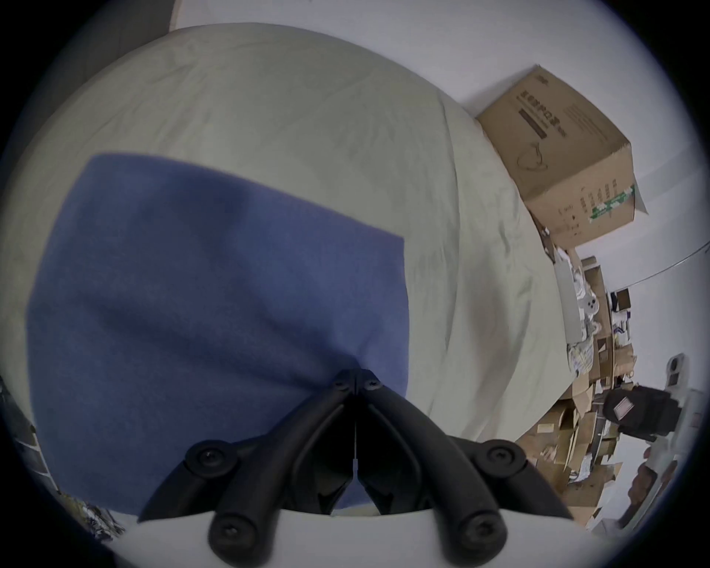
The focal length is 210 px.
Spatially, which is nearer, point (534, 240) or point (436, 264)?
point (436, 264)

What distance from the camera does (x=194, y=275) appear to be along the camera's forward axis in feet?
0.339

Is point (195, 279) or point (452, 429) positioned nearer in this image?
point (195, 279)

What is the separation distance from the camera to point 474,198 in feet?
0.951

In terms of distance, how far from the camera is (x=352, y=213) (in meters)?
0.165

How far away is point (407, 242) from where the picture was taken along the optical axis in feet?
0.602

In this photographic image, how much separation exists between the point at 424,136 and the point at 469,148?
0.210 metres

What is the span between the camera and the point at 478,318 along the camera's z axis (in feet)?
0.672

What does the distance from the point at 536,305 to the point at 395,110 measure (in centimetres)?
44.8

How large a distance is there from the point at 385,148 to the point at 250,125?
6.04 inches

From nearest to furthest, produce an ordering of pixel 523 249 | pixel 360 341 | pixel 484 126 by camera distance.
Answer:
pixel 360 341 < pixel 523 249 < pixel 484 126

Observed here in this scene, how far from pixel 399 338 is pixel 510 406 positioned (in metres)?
0.226

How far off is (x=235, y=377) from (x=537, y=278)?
54.6cm

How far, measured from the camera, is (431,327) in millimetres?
169

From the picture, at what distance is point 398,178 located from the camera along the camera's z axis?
207 mm

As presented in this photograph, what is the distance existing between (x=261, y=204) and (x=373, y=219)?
91 millimetres

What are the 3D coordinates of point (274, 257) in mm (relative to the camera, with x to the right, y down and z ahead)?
(-53, -18, 130)

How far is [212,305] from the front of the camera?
10.5 cm

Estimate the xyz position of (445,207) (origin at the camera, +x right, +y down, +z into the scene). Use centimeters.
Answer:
(11.1, -9.5, 23.3)

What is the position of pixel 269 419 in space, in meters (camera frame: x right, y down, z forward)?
(-0.050, 0.079, 0.101)

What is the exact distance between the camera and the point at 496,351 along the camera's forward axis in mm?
209

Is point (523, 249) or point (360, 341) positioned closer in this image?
point (360, 341)

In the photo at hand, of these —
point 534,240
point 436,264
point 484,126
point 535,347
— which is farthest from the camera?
point 484,126
